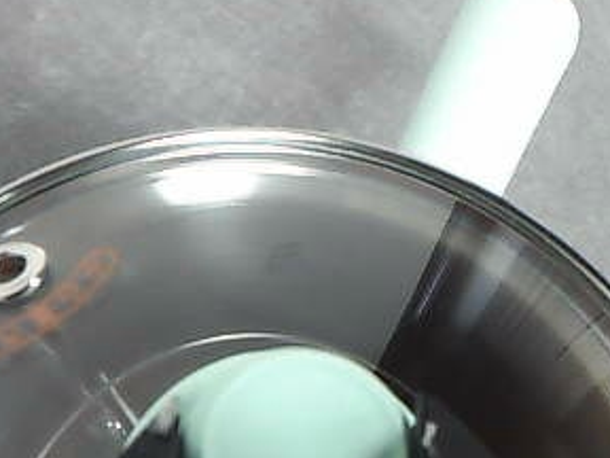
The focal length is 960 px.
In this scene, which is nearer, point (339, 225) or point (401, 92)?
point (339, 225)

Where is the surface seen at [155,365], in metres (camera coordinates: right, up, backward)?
(-0.028, -0.026, -0.182)

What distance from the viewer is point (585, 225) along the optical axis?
0.35 m

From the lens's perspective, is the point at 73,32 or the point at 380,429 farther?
the point at 73,32

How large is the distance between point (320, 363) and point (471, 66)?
0.444 feet

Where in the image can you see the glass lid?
(240,253)

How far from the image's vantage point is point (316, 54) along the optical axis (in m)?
0.37

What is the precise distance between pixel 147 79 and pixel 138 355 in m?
0.20

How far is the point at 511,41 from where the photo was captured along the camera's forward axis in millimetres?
237

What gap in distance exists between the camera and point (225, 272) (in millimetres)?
185

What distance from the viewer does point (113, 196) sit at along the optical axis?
7.16 inches

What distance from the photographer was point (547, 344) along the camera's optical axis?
0.17m

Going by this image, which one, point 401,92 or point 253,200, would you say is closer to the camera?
point 253,200

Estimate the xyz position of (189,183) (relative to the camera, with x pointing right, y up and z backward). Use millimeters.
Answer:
(-22, 9, -184)

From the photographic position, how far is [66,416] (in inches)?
6.95

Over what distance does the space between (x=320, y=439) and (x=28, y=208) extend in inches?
3.52

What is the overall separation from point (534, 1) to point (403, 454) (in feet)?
0.54

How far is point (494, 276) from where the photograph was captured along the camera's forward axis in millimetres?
178
